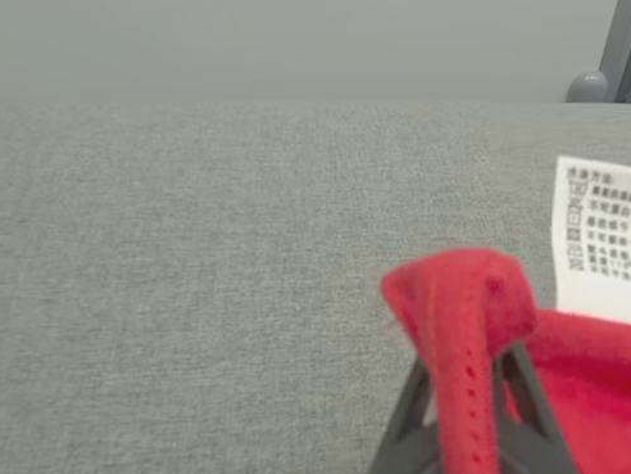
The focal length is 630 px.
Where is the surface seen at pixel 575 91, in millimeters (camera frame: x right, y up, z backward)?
(250, 145, -589)

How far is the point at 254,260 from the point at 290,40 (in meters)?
0.40

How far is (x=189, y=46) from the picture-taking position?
0.60 metres

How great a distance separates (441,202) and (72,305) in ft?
0.42

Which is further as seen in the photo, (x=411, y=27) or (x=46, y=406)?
(x=411, y=27)

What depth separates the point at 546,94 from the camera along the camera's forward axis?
23.48 inches

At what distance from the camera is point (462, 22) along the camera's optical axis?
0.56m

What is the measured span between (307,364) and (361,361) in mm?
15

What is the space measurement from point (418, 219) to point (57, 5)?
0.46 m

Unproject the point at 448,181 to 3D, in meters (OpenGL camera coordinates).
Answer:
(0.053, 0.022, -0.253)

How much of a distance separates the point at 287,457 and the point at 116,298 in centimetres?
8.2

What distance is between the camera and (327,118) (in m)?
0.30

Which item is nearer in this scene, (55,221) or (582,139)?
(55,221)

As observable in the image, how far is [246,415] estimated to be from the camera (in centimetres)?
17.6

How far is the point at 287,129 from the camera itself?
29.5 centimetres

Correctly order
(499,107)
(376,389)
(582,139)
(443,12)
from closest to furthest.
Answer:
1. (376,389)
2. (582,139)
3. (499,107)
4. (443,12)

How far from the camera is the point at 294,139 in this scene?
0.29 m

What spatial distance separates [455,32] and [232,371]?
461 mm

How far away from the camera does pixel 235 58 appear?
0.60 meters

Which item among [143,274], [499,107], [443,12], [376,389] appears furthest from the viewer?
[443,12]

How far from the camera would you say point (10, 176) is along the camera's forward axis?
0.28 m

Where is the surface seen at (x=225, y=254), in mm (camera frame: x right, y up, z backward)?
(-29, -7, -227)

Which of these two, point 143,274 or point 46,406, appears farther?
point 143,274
